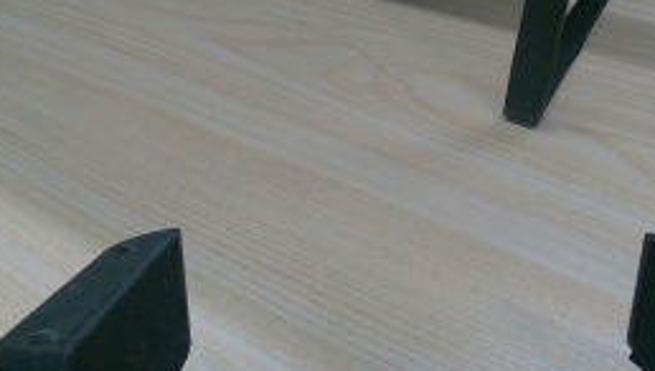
Input: Could you estimate how much farther the point at x=194, y=6 is from the camera than the point at x=252, y=341?
A: 4 inches B: 6 inches
Output: A
Input: Could you estimate how much farther the point at x=354, y=74 is from the camera than the point at x=435, y=143? No need to be exact.
Output: 1 inch
Input: Could you estimate how much farther the point at x=275, y=87 is from the camera than the point at x=511, y=242?
A: 2 inches B: 1 inch
Output: A
Input: How far is the point at x=585, y=341 from where the picture was taken?
A: 7 inches B: 4 inches
Output: B
